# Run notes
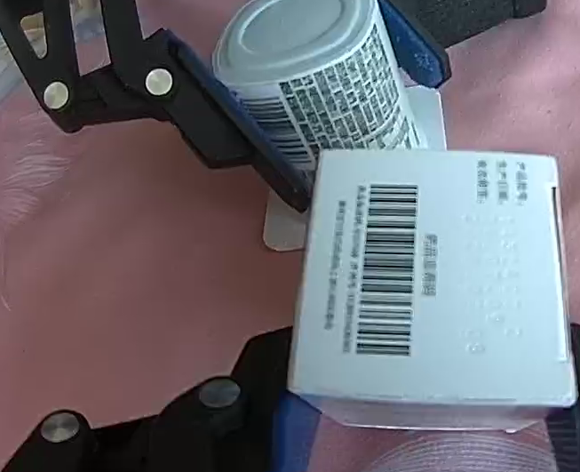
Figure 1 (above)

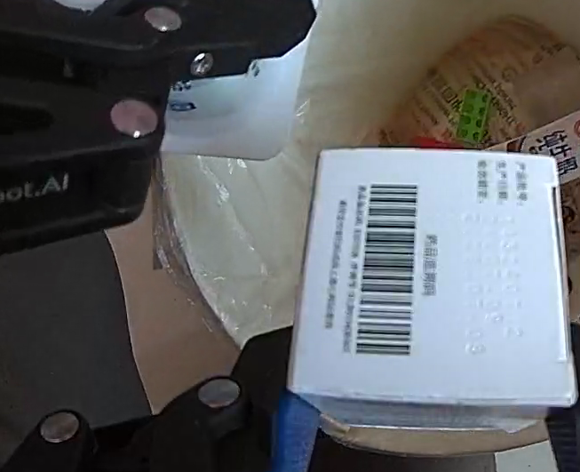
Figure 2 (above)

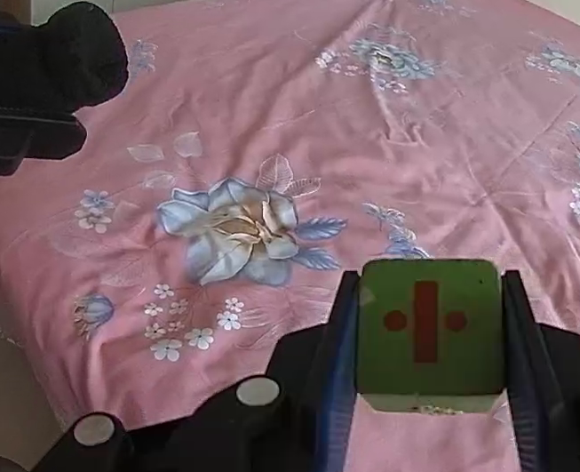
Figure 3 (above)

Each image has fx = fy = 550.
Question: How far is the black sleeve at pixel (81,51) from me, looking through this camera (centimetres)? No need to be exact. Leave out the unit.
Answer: 14

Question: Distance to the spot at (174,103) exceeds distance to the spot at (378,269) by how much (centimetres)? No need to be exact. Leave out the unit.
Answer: 80

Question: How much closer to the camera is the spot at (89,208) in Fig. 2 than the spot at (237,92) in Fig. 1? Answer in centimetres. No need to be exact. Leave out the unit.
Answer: 6

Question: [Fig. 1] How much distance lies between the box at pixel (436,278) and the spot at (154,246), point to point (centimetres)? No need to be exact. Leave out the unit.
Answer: 13

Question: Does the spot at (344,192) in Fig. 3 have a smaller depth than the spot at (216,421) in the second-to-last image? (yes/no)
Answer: no

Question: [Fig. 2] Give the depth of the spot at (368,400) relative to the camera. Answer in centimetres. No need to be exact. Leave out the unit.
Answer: 8

